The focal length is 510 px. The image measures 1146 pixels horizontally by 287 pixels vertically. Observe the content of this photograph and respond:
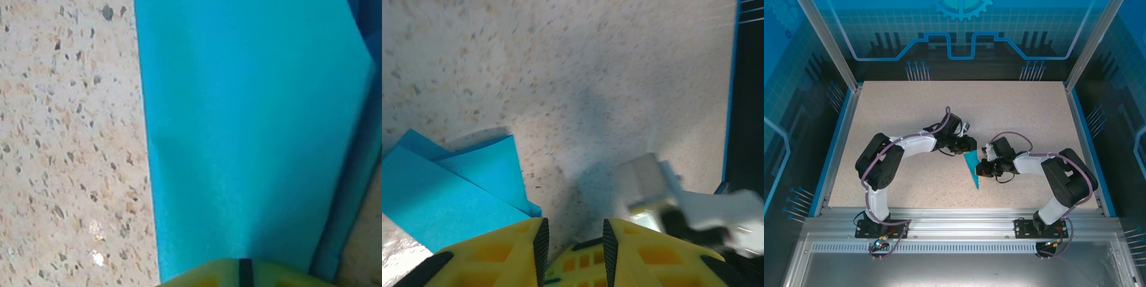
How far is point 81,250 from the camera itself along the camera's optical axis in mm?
143

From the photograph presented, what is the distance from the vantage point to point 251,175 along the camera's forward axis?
0.088 meters

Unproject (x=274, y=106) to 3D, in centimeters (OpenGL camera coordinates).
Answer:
(1.3, 0.6, -8.0)

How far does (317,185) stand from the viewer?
7.9 centimetres

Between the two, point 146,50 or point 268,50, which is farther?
point 146,50

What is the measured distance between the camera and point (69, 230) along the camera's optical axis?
0.145 metres

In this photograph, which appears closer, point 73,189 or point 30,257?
point 73,189

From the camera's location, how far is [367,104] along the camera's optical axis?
2.75 inches

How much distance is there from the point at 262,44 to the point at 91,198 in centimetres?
7.1

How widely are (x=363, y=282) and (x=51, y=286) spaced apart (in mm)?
109

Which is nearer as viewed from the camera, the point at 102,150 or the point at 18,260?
the point at 102,150

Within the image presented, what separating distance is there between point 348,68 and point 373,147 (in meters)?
0.012

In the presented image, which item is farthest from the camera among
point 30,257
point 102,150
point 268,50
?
point 30,257

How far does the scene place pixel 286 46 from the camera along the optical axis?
76 mm

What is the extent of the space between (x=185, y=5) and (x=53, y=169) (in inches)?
2.83

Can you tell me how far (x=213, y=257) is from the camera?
100mm

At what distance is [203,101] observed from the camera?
3.61 inches

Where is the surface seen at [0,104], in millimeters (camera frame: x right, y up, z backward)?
(-56, 12, -158)

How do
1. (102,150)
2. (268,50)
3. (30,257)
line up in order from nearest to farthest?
1. (268,50)
2. (102,150)
3. (30,257)

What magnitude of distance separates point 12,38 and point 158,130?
64 mm

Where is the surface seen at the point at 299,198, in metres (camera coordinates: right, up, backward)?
(0.017, -0.009, -0.082)

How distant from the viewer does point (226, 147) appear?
9.1cm

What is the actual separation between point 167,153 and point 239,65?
2.7 centimetres
